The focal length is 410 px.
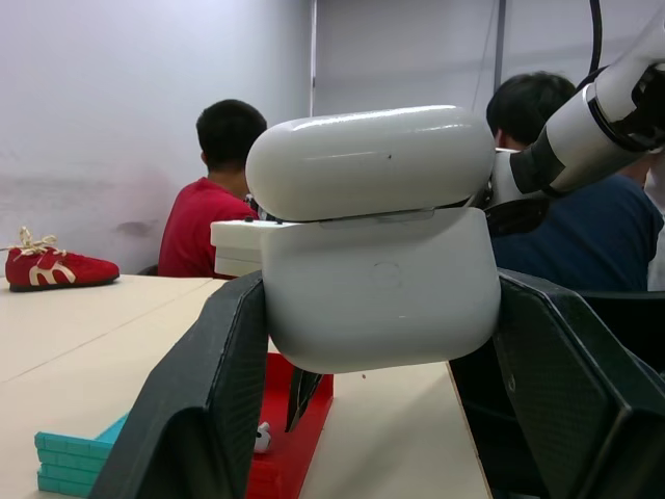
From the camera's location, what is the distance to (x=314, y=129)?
8.2 cm

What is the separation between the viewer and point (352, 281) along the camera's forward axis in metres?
0.086

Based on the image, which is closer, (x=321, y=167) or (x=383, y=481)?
(x=321, y=167)

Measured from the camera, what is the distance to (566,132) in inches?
11.33

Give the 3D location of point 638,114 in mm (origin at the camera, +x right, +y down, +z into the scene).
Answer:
(189, -86, 247)

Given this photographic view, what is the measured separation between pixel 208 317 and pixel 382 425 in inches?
11.15

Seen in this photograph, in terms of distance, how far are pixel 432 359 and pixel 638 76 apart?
0.255 m

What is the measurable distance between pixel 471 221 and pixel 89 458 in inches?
9.71

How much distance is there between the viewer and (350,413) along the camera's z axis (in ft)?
1.106

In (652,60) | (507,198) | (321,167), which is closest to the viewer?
(321,167)

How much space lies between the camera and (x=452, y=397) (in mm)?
369

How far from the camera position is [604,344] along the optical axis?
0.063 meters

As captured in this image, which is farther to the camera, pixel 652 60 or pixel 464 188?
pixel 652 60

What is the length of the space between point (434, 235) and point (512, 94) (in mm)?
1099

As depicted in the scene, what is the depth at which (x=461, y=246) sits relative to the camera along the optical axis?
0.087 meters

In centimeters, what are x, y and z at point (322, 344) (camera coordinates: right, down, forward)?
(-0.2, 1.9, 8.5)

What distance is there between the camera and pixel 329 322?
0.084 metres

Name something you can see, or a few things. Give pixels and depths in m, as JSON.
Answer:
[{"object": "case", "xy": [378, 271], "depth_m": 0.087}]
